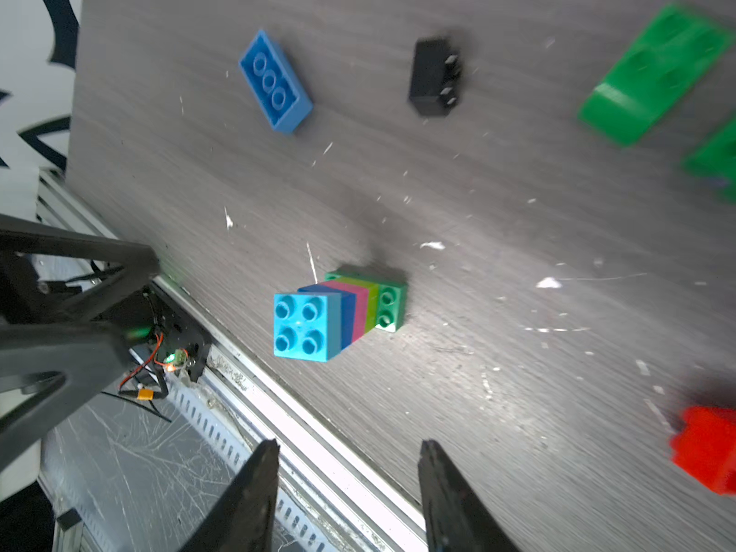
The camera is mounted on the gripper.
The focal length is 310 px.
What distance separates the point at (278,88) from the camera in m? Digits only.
0.237

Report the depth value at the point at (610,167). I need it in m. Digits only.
0.177

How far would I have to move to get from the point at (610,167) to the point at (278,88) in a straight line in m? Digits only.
0.227

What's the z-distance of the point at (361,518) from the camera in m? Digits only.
0.279

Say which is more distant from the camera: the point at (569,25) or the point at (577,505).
point at (577,505)

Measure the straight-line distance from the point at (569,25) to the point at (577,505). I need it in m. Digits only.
0.271

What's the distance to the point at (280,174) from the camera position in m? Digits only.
0.271

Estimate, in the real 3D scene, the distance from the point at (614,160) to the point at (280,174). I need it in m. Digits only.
0.235

